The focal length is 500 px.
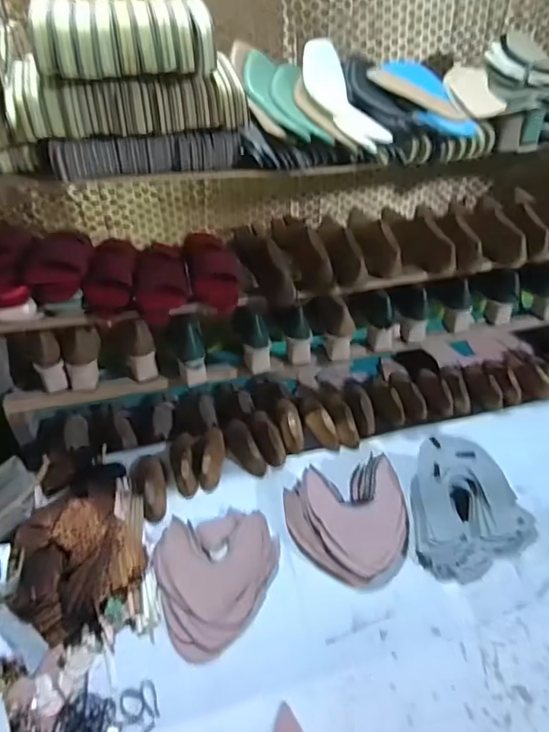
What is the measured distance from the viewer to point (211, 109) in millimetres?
684

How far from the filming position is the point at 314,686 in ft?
2.612

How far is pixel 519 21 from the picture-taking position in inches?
41.21

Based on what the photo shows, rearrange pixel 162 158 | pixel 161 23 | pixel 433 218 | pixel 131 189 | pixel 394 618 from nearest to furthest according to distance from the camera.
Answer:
pixel 161 23, pixel 162 158, pixel 394 618, pixel 433 218, pixel 131 189

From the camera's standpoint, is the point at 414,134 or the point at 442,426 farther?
the point at 442,426

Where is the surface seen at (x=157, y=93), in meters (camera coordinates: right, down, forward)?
(-0.164, -0.382, 0.653)

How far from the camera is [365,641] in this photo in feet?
2.735

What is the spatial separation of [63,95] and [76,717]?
2.733 ft

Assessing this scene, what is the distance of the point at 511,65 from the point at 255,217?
2.091ft

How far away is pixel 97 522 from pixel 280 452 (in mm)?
350

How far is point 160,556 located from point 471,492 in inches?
21.52

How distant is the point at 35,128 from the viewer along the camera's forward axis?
630 mm

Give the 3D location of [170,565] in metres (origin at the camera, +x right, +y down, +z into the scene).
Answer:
(-0.171, 0.320, 0.897)

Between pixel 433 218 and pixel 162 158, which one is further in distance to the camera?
pixel 433 218

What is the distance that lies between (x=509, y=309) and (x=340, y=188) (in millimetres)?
506

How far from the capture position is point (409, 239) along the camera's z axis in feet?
3.441

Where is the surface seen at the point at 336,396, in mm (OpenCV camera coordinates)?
(140, 59, 1160)

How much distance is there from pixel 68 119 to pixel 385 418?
848 millimetres

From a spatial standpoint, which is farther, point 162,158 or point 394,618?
point 394,618

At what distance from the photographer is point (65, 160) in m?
0.683

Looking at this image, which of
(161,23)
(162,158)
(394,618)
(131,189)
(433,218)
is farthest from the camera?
(131,189)

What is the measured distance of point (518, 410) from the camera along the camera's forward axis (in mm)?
1160

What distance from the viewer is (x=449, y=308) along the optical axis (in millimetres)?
1179
